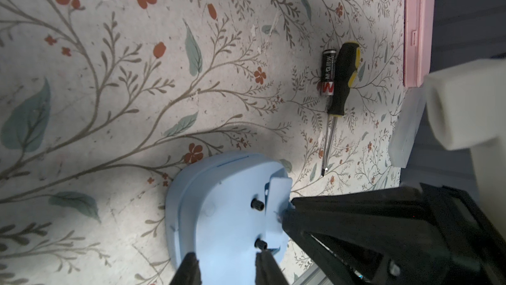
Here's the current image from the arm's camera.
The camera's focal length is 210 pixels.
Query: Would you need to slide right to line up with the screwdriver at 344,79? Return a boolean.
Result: true
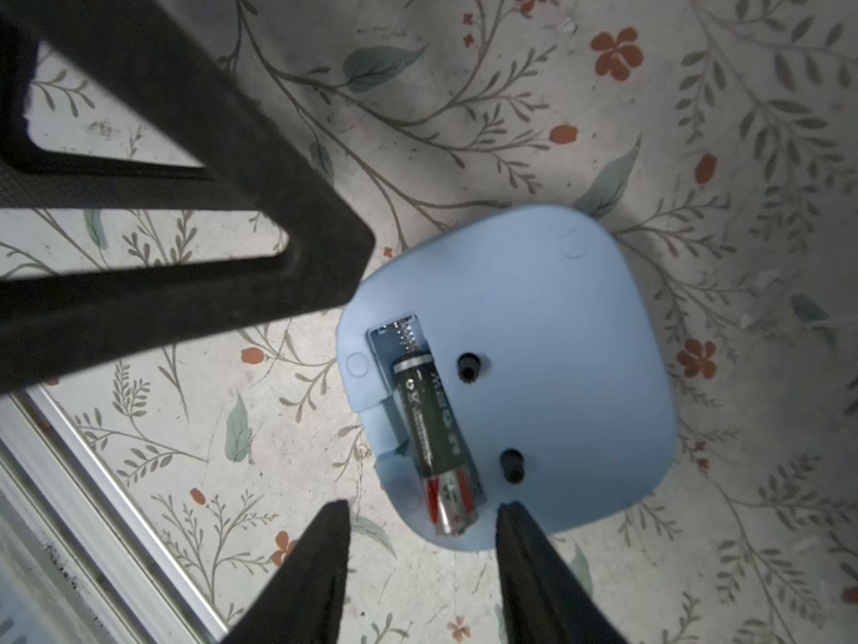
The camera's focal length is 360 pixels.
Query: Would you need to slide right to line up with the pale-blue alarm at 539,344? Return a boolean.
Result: true
